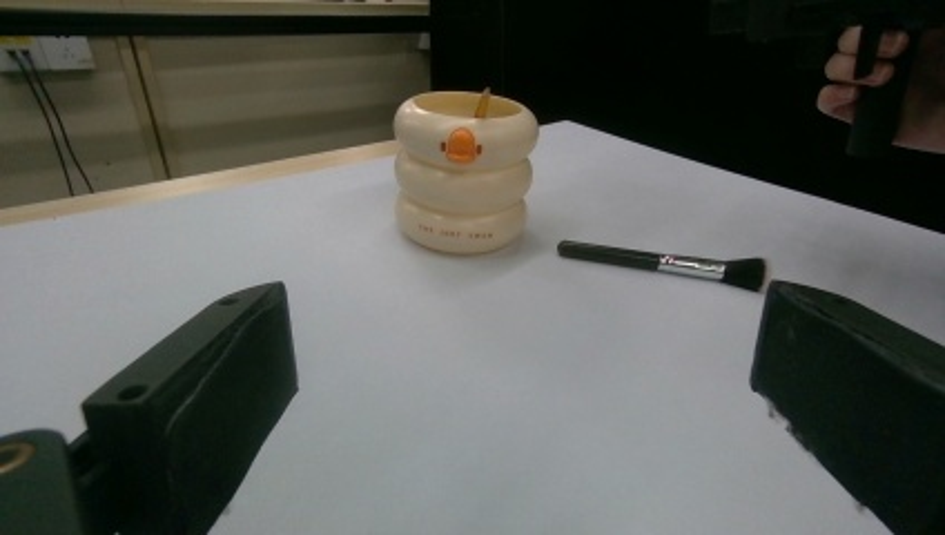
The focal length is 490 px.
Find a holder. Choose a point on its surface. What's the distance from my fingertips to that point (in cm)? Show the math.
Where the fingertips would meet: at (513, 300), depth ≈ 11.4 cm
Holder: at (464, 172), depth ≈ 32.2 cm
Forward = object depth - fingertip depth = 32.2 - 11.4 = 20.8 cm
Right of the fingertips ≈ -1.5 cm
Down from the fingertips ≈ -7.1 cm
Total distance = √(forward² + right² + down²) = √(20.8² + (-1.5)² + (-7.1)²) = 22.0 cm
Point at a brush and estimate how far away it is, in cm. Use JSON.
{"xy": [665, 264], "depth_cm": 35.1}
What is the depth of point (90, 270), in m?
0.306
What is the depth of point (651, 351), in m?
0.279
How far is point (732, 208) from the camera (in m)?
0.470
